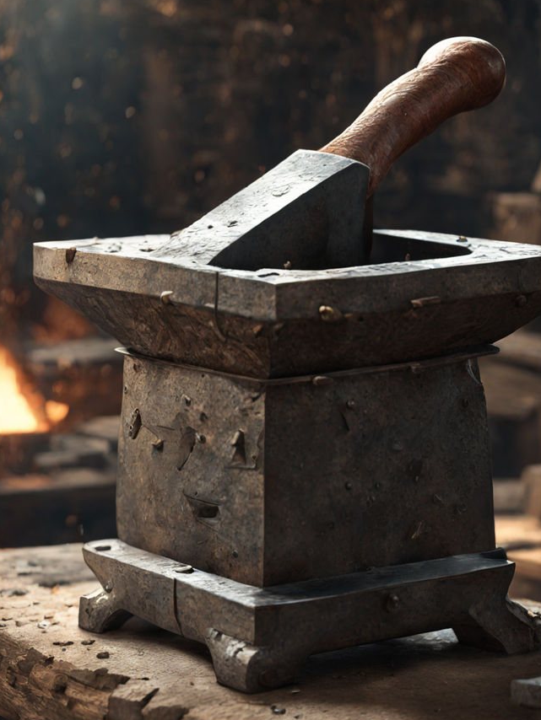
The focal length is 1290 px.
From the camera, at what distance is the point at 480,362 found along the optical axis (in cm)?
925

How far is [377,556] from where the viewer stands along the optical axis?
340cm

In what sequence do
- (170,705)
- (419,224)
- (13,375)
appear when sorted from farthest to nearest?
(419,224)
(13,375)
(170,705)

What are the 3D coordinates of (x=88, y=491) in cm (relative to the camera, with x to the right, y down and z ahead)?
(-106, 77, 756)

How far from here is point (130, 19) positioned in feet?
31.9

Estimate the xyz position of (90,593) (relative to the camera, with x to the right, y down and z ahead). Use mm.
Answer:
(-531, 690, 3825)

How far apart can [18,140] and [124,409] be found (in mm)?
6000

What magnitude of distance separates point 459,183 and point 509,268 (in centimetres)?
723

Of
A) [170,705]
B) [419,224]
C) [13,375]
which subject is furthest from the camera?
[419,224]

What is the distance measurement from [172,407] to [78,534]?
163 inches

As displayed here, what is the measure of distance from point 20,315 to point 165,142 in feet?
5.67

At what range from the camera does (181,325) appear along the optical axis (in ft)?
10.7

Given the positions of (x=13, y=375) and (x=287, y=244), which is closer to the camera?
(x=287, y=244)

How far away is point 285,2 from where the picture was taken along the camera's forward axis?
32.9 feet

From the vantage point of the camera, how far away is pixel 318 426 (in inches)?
128

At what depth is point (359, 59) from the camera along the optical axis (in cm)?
1025

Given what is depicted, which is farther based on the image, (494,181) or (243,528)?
(494,181)

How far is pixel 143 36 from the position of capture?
385 inches

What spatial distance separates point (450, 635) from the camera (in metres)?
3.69

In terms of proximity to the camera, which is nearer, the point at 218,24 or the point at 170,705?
the point at 170,705

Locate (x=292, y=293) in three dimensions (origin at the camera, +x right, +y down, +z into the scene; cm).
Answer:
(5, -15, 298)

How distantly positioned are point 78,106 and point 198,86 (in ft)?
3.20

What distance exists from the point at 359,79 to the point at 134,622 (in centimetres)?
724
